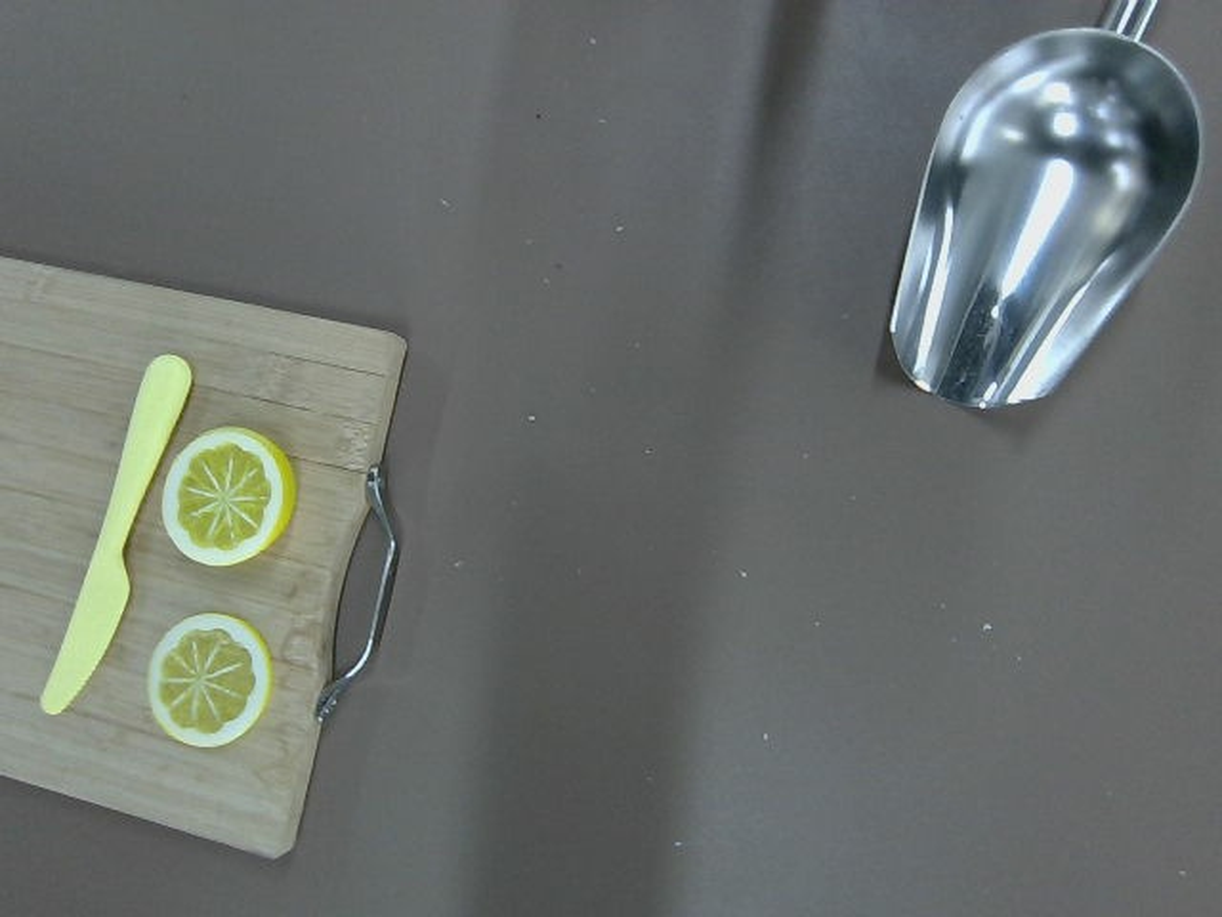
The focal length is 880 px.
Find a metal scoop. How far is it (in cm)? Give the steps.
Location: (1062, 170)
Edges: (936, 143), (1156, 253)
Span in the image = √((1156 - 936)² + (253 - 143)²) = 246 px
Real span ≈ 9.5 cm
Distance = focal length · real span / span in the image = 880 · 9.5 / 246 = 34.0 cm
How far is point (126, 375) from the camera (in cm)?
41.8
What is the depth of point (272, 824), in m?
0.391
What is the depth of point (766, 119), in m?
0.403
